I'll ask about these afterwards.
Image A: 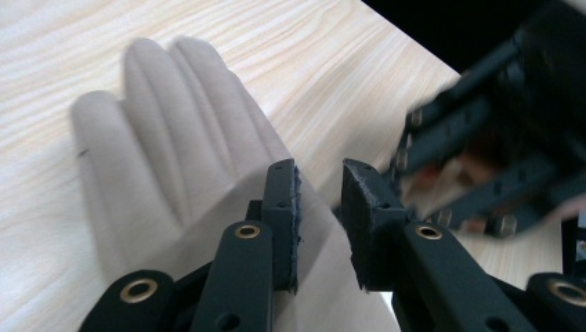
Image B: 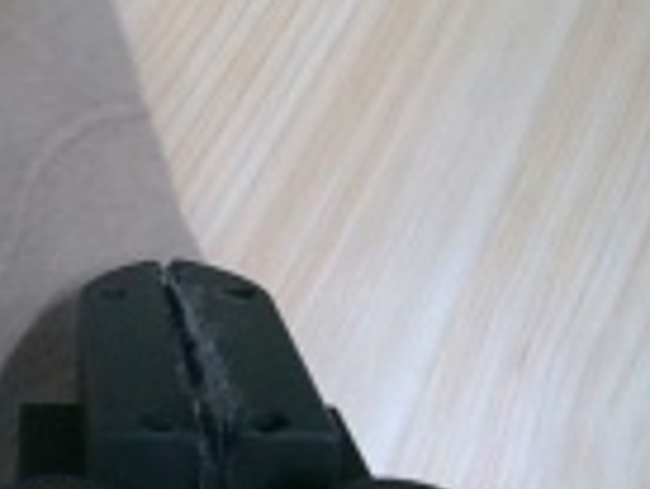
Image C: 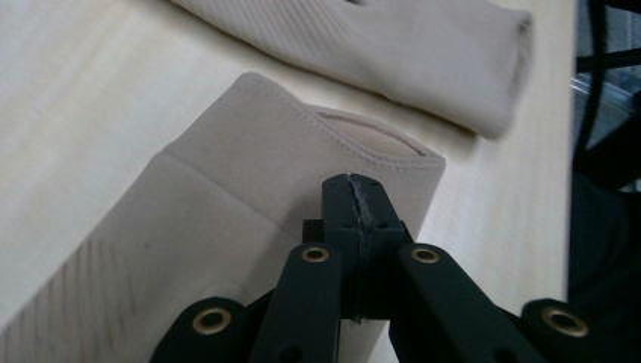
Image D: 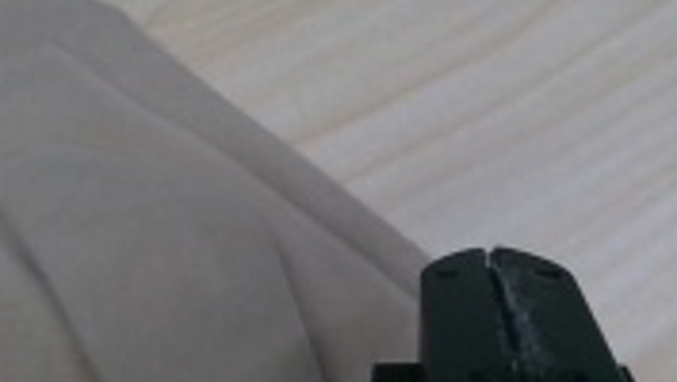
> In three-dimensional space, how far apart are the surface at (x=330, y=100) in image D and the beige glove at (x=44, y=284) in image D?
About 71 mm
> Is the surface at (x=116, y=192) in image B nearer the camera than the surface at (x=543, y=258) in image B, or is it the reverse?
The surface at (x=116, y=192) in image B
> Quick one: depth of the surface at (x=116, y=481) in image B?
About 77 mm
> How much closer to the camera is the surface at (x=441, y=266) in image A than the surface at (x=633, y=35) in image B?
129 mm
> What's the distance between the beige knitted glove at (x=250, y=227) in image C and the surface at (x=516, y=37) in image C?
About 172 mm
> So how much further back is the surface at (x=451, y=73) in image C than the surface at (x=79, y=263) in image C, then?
About 66 mm
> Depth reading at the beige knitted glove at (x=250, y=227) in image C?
About 95 mm
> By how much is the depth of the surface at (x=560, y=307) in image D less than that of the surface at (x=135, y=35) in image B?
59 mm
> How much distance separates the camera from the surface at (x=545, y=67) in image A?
About 117 mm
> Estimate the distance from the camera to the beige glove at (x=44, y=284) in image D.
About 162 mm
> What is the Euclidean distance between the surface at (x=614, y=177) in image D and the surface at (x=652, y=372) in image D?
About 45 mm
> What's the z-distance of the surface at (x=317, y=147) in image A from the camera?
About 192 mm
